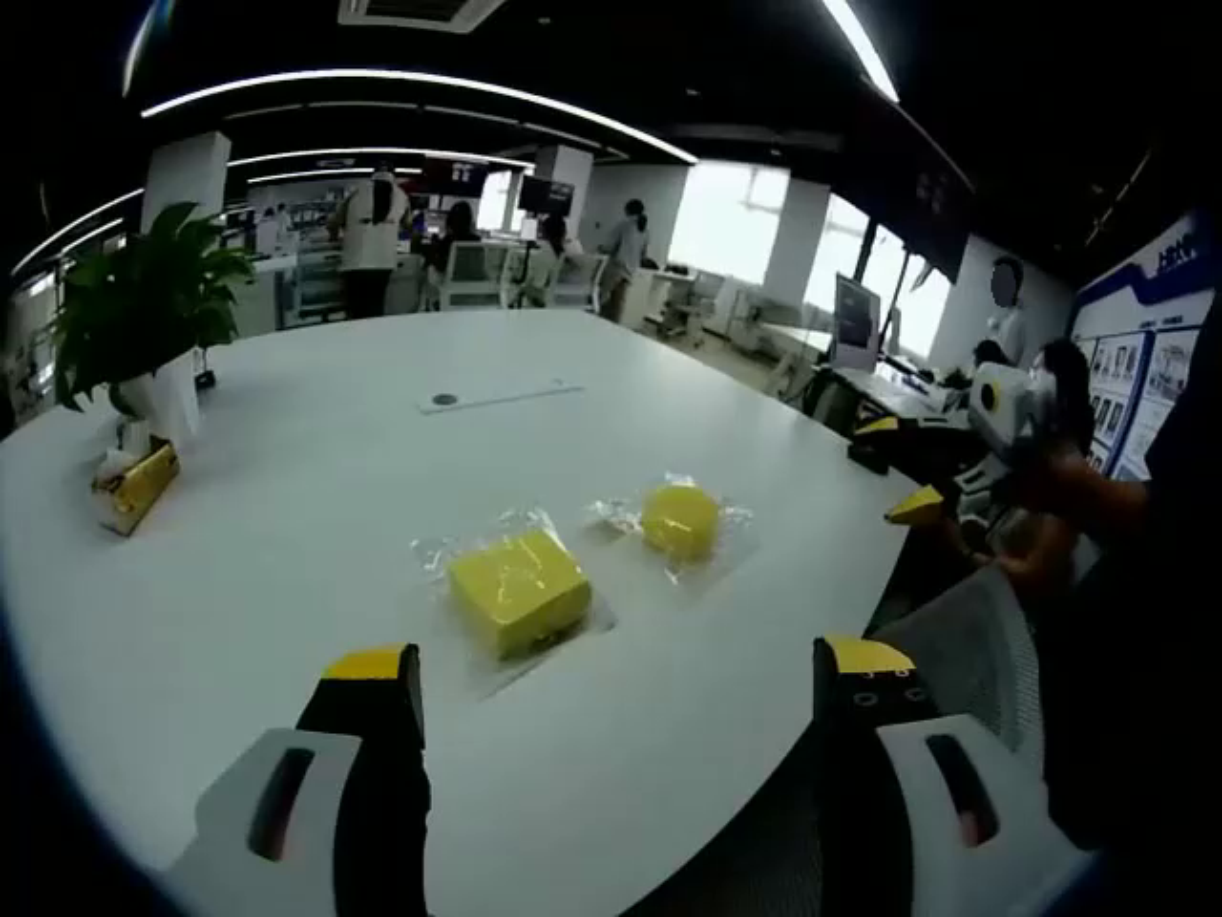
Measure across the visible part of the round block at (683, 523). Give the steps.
Actual size ≈ 7.7 cm
Opposite edges: (640, 523), (718, 523)
Size in the image = 718 - 640 = 78 px
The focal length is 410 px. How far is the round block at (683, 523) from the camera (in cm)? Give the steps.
Distance from the camera = focal length * actual size / size in the image = 410 * 7.7 / 78 = 40.5 cm
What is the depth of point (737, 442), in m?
0.64
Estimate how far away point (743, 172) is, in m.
4.28
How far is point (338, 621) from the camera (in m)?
0.23
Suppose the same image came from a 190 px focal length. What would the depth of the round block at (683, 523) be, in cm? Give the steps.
Distance from the camera = focal length * actual size / size in the image = 190 * 7.7 / 78 = 18.8 cm
